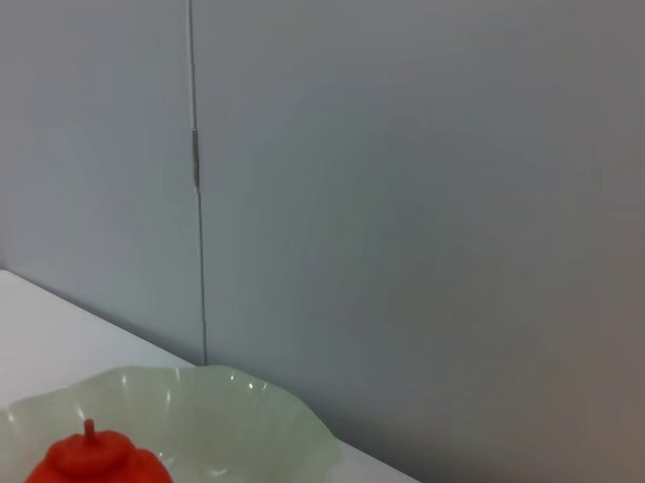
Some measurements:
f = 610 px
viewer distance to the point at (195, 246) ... 0.538 meters.
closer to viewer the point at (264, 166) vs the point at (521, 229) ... The point at (521, 229).
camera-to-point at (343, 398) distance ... 0.470 meters.
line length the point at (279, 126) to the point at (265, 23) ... 0.071 meters.
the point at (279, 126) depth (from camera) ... 0.443 meters.
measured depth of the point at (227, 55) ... 0.459 meters.
